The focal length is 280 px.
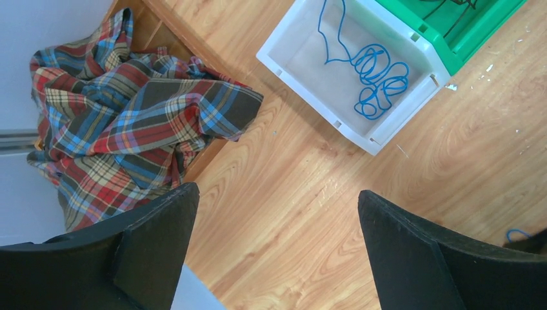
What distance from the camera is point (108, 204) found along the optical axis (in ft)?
1.079

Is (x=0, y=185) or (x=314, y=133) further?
(x=0, y=185)

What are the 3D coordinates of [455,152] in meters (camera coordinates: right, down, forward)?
(0.218, -0.006, 0.339)

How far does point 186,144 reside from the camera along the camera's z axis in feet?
1.156

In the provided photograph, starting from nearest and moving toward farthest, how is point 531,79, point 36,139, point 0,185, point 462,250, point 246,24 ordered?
point 462,250 → point 531,79 → point 246,24 → point 0,185 → point 36,139

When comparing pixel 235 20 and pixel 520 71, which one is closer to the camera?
pixel 520 71

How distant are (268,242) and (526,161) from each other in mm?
350

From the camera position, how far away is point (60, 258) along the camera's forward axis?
5.7cm

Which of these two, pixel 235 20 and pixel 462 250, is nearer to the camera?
pixel 462 250

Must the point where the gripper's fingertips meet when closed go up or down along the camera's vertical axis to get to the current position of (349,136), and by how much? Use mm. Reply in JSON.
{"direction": "up", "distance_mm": 42}

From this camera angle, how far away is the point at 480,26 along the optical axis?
0.279m

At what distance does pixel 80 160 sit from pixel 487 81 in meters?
0.482

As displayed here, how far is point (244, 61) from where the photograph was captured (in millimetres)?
410

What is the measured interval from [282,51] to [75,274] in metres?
0.328

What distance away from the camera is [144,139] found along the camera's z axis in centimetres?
30.6

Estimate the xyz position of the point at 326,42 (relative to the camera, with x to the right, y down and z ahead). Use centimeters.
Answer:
(6.3, -15.1, 36.6)

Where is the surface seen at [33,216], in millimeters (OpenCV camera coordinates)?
(-379, 91, 425)

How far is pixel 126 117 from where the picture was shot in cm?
31.0

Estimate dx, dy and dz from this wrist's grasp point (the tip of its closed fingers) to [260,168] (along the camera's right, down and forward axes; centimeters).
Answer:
(-2.7, -0.3, 27.4)

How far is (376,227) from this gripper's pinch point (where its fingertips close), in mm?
53

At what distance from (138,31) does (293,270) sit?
1.391 feet

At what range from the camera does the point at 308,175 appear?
401 mm

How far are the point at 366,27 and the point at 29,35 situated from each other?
0.473m

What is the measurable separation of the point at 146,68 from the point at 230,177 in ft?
0.632

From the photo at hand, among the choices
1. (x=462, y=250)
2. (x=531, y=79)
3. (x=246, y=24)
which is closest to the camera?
(x=462, y=250)

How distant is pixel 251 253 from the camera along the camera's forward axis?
44.8 centimetres

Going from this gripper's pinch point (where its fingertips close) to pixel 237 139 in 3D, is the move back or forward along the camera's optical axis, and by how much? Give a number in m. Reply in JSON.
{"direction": "forward", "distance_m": 0.226}
